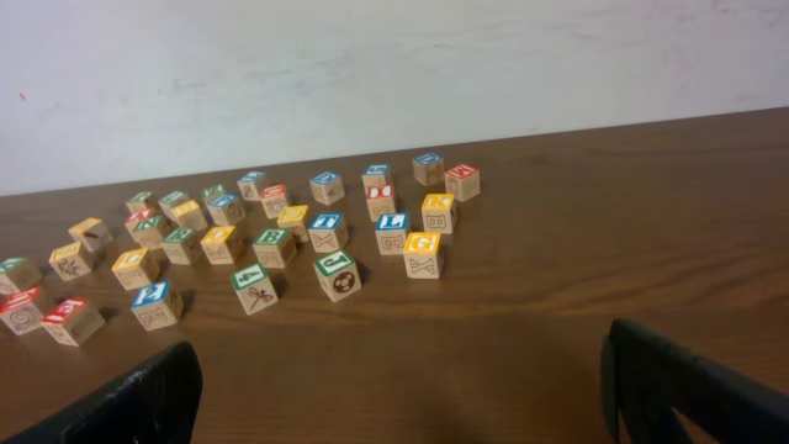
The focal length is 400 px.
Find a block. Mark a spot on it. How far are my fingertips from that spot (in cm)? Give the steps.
Where the fingertips would meet: pixel (389, 367), depth ~ 9.5 cm
Block: pixel (335, 267), depth ~ 34.7 cm
Ahead = object depth - fingertip depth = 34.7 - 9.5 = 25.2 cm
Right of the fingertips ~ -4.7 cm
Down from the fingertips ~ 0.6 cm
Total distance = sqrt(ahead**2 + right**2 + down**2) = sqrt(25.2**2 + (-4.7)**2 + 0.6**2) = 25.6 cm
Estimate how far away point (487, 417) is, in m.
0.245
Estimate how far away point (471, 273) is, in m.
0.357
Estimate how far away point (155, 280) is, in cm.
42.9
